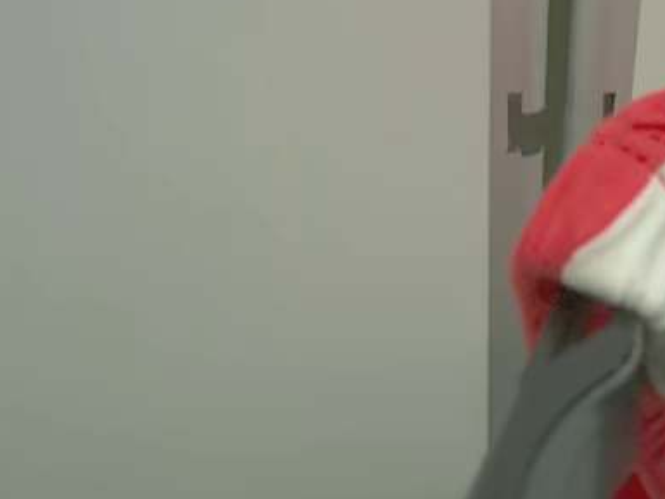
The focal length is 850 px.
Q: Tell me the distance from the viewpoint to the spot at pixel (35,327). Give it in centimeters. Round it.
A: 49
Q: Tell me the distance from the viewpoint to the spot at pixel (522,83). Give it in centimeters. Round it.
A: 44
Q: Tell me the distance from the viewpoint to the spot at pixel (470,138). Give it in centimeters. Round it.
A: 45
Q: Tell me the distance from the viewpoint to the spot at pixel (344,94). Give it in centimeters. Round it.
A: 44
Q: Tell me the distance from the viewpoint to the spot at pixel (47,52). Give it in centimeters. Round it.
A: 43
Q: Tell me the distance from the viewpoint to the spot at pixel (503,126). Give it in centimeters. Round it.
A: 45
